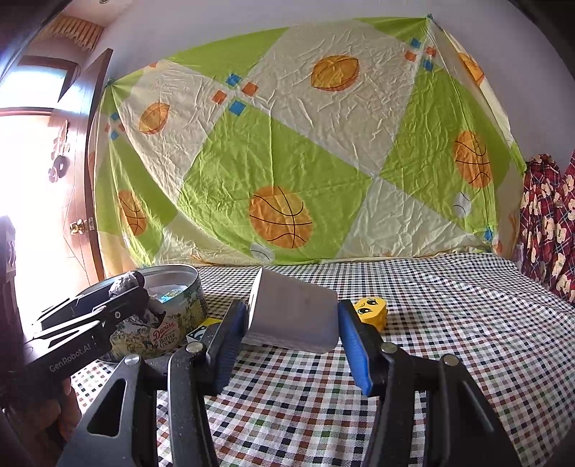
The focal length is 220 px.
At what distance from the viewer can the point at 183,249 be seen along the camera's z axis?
0.614m

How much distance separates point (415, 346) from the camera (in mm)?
206

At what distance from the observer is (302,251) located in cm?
55.1

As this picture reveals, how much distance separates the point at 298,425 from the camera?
13.3 centimetres

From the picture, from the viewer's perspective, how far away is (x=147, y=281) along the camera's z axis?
1.392 ft

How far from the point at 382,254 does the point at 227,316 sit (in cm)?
49.5

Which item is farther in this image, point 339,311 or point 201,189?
point 201,189

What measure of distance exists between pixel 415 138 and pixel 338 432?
0.581m

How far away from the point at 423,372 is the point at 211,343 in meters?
0.084

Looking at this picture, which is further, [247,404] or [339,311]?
[247,404]

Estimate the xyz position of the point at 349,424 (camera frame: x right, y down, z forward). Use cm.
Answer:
(4.6, 13.8, 12.7)

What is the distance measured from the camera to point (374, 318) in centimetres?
23.7

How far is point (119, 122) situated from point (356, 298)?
0.958m

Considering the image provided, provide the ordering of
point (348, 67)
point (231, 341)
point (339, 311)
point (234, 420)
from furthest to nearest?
point (348, 67) → point (234, 420) → point (339, 311) → point (231, 341)

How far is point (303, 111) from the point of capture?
46.3 cm

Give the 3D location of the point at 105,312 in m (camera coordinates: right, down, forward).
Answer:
(-0.123, 0.044, 0.104)

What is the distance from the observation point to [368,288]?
0.384 m
